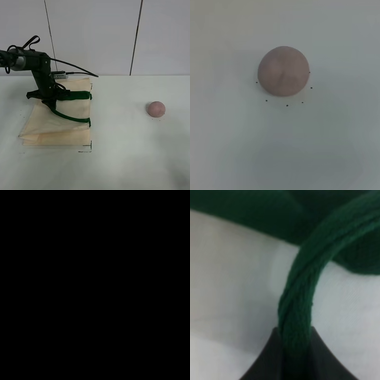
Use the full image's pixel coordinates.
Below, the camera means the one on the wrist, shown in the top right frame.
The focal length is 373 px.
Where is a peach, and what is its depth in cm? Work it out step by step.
Pixel: (283, 69)
Edge pixels: (257, 71), (309, 71)
Apparent span = 309 - 257 = 52 px
True span: about 6.7 cm
Distance from the camera = focal length * true span / apparent span = 373 * 6.7 / 52 = 48.1 cm
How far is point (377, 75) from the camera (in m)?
0.52
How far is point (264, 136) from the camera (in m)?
0.45
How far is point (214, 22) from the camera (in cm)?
59.1
